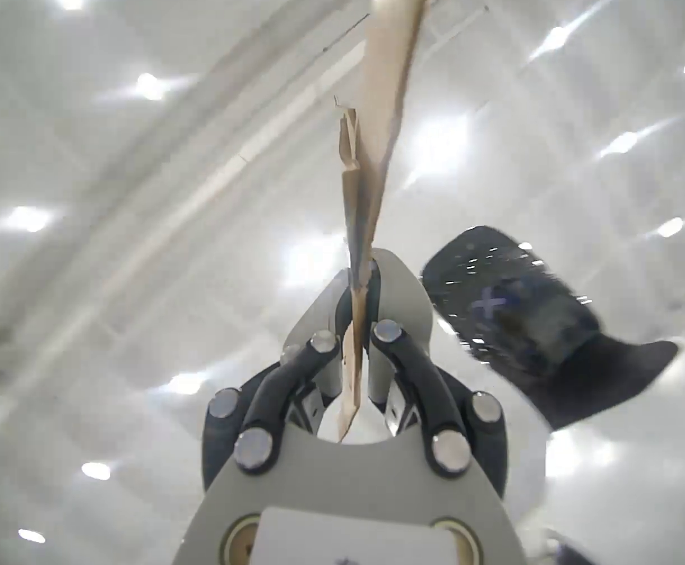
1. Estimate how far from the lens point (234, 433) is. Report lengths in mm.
Maybe 68 mm.
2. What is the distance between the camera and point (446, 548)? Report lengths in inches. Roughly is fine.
I'd say 2 in.
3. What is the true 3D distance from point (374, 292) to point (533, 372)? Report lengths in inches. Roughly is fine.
The distance is about 12 in.
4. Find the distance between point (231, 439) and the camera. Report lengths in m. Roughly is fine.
I'd estimate 0.07 m.
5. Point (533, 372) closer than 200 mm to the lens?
no
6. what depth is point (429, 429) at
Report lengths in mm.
The camera is 62 mm from point (429, 429).
